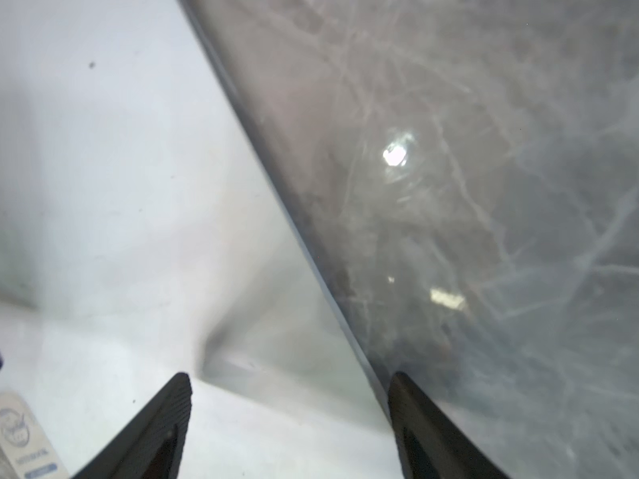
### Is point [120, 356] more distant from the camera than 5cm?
yes

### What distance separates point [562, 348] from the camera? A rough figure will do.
10cm

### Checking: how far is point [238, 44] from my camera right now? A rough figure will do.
8cm

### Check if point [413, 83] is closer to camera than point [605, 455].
yes

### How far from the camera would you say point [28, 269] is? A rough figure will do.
10cm

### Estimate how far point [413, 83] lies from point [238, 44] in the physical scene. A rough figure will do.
5cm

